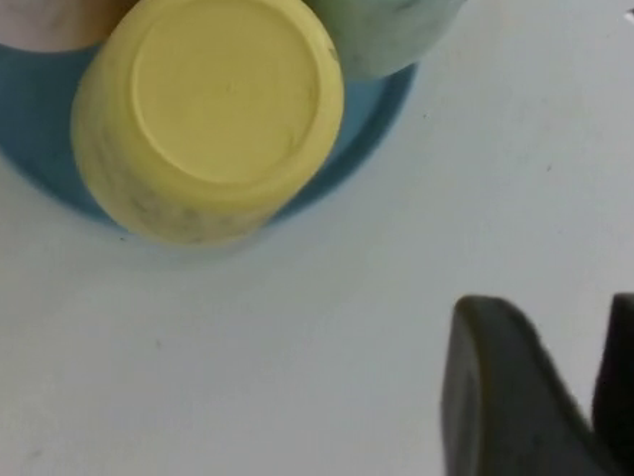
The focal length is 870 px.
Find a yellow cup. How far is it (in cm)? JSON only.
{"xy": [208, 107], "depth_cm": 21.2}
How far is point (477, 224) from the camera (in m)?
0.370
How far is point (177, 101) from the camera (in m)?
0.212
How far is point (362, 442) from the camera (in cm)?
35.5
